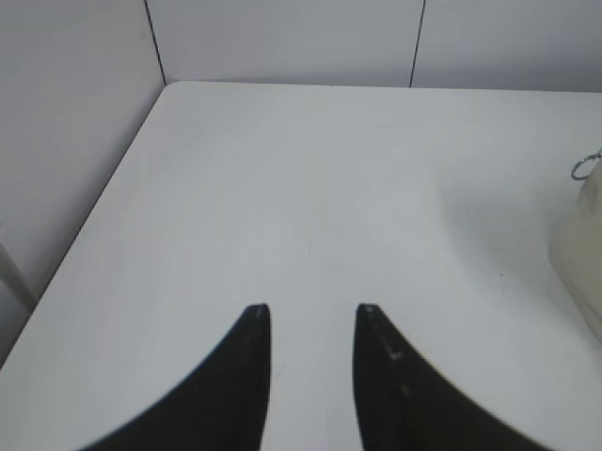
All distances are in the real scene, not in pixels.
Q1. Find the distance between pixel x=245, y=87 and pixel x=596, y=197.
A1. 46.9 centimeters

Q2. Give the depth of pixel x=190, y=165 relative to the camera.
A2. 55.1 centimeters

Q3. depth from camera for pixel x=590, y=226
A3. 37.5 centimeters

Q4. is pixel x=596, y=197 further away than 70 centimeters from cam
(yes/no)
A4. no

Q5. Relative to pixel x=65, y=169, how far back does pixel x=168, y=79 sit?
A5. 20.8 centimeters

Q6. How far is pixel x=190, y=165 from pixel x=168, y=79?
A6. 20.9 centimeters

Q7. Distance from pixel x=65, y=169 to pixel x=571, y=198?
A7. 53.7 centimeters

